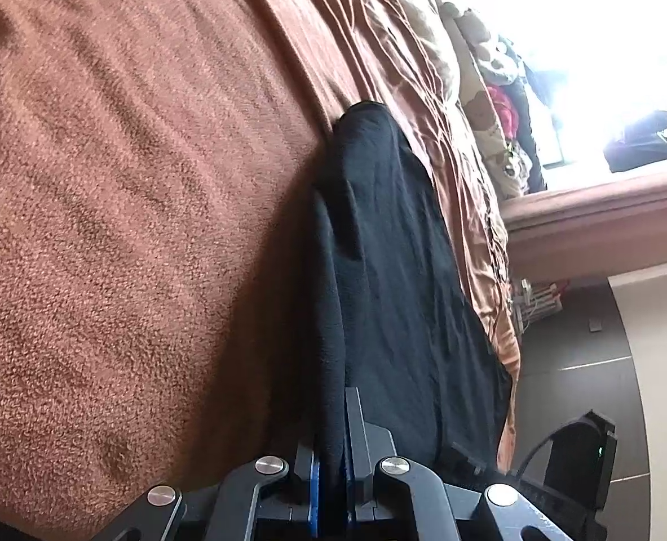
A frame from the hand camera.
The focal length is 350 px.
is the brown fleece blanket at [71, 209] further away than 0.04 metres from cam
Yes.
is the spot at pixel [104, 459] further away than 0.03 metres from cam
Yes.
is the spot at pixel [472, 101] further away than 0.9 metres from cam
Yes.
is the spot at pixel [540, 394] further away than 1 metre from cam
Yes.
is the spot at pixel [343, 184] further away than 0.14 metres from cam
Yes.
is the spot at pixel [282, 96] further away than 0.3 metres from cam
No.
